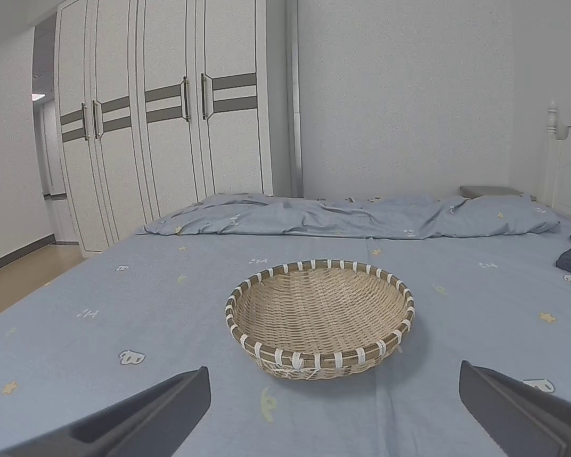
Please report the distance between the lens and the surface at (x=396, y=17). Measure in centimetres.
147
Let me know whether the surface at (x=125, y=186) is farther from the camera than 80 centimeters. Return a boolean.
True
Compute the depth of the surface at (x=287, y=388) in camera coordinates. Measure in centimetres.
34
Is the surface at (x=374, y=373) or is the surface at (x=205, y=194) the farther one from the camera?
surface at (x=205, y=194)
